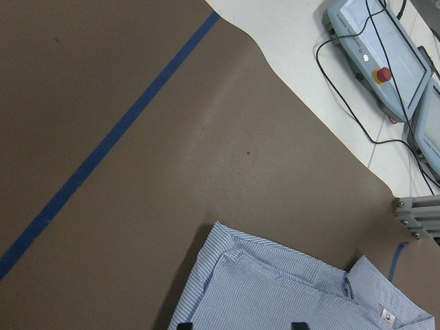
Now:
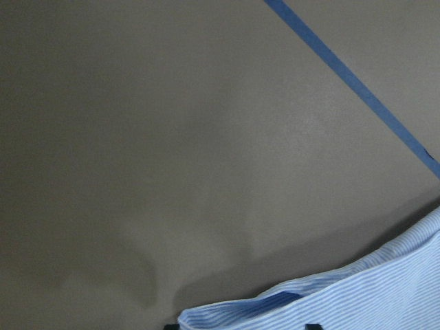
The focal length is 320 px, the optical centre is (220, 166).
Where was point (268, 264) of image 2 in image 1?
out of view
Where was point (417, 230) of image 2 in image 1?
out of view
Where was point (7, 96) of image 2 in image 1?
out of view
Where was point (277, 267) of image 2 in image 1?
out of view
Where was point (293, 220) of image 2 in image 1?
out of view
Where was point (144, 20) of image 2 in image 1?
out of view
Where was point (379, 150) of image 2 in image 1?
out of view
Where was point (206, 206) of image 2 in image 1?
out of view
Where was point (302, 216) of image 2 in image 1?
out of view
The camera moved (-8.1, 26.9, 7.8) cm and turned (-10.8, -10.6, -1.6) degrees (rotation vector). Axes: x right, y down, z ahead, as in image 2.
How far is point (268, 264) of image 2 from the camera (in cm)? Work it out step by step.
Match in image 1: out of view, so can't triangulate
Estimated depth ≈ 19.4 cm
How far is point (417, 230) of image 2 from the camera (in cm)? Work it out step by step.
Match in image 1: out of view, so can't triangulate
Estimated depth ≈ 23.5 cm
